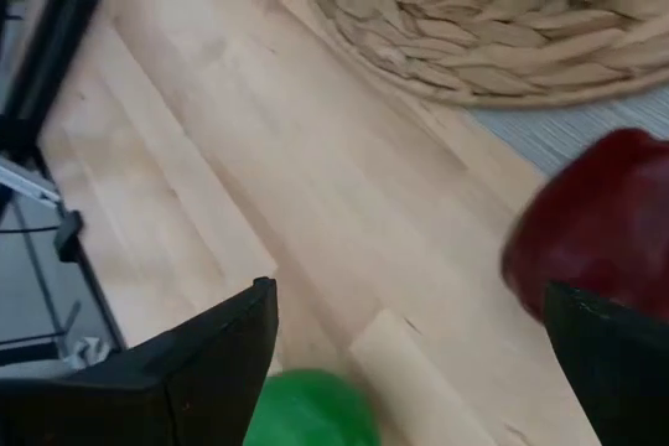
<question>How far forward must the end effector still travel before its fingertips draw level with the dark red pepper in m?</question>
<answer>0.029</answer>
<question>How much should the hand move in the plane at right angles to the fingers to point right at the dark red pepper in m?</question>
<answer>right by 0.071, then up by 0.009</answer>
